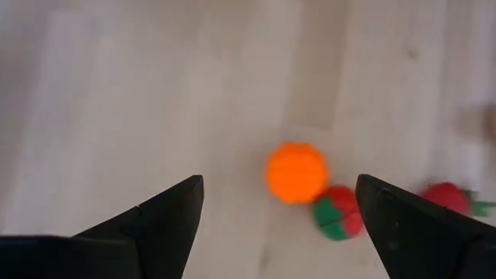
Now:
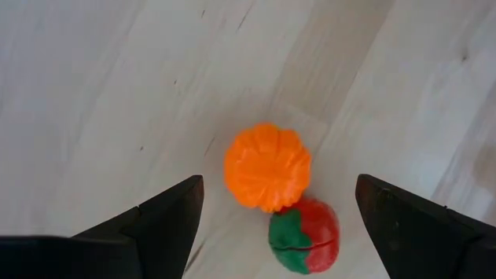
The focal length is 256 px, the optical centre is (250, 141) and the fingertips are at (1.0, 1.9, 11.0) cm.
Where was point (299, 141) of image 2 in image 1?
[312, 149]
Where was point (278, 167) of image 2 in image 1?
[304, 170]
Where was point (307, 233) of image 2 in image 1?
[341, 208]
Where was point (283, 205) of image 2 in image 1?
[316, 194]
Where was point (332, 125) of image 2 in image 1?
[331, 130]
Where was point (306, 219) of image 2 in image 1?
[337, 199]
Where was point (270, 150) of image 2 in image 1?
[294, 160]
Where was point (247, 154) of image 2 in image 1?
[280, 167]
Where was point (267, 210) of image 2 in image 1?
[306, 200]
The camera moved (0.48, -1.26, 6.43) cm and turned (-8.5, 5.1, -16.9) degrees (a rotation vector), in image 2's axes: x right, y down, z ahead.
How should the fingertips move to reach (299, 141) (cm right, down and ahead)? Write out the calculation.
In image 1: (312, 149)
Lens distortion: small, but there's too little parallax to triangulate reliably
Estimated depth ≈ 13.8 cm
Right of the camera = (x - centre x) · depth / focal length = (299 - 250) · 13.8 / 256 = 2.6 cm
Down from the camera = (y - centre y) · depth / focal length = (141 - 141) · 13.8 / 256 = 0.0 cm
Offset = (right, down, depth) - fingertips = (2.6, 0.0, 13.8) - (1.0, 1.9, 11.0) = (1.6, -1.9, 2.8) cm
Between the fingers? no
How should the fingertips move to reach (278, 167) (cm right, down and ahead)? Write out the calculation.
In image 1: (304, 170)
Lens distortion: small
Corrected for the turn = (304, 170) rotated by (8.5, -5.1, 16.9) degrees = (275, 143)
Disparity in y = 143 - 167 = -24 px
Pixels from centre = 143 - 141 = 2 px
Depth = (focal length · move down - pixels from centre · move ahead) / disparity = (256 · (-1.26) - 2 · 6.43) / (-24) = (-322.56 - 12.86) / (-24) = -335.42 / (-24) = 14.0 cm
Right of the camera = (x - centre x) · depth / focal length = (278 - 250) · 14.0 / 256 = 1.5 cm
Down from the camera = (y - centre y) · depth / focal length = (167 - 141) · 14.0 / 256 = 1.4 cm
Offset = (right, down, depth) - fingertips = (1.5, 1.4, 14.0) - (1.0, 1.9, 11.0) = (0.5, -0.5, 3.0) cm
Between the fingers? no
